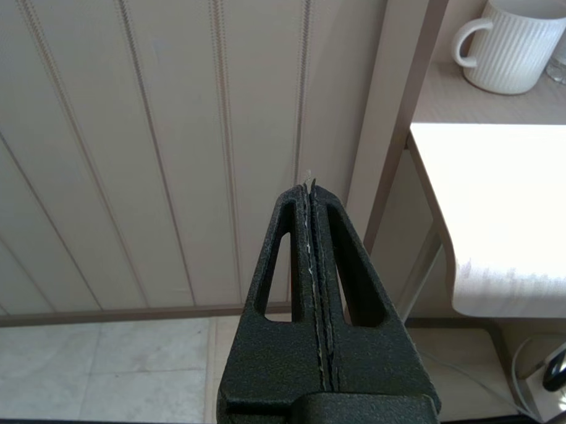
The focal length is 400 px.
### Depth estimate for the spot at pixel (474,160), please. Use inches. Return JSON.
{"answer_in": 17.1}

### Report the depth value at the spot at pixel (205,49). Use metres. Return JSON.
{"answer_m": 0.578}

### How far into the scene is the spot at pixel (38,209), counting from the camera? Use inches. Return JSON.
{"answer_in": 30.6}

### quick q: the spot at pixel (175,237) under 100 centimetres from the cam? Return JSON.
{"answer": true}

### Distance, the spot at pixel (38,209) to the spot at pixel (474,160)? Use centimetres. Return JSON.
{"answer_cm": 76.8}

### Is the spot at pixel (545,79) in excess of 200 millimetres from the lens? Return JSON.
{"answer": true}

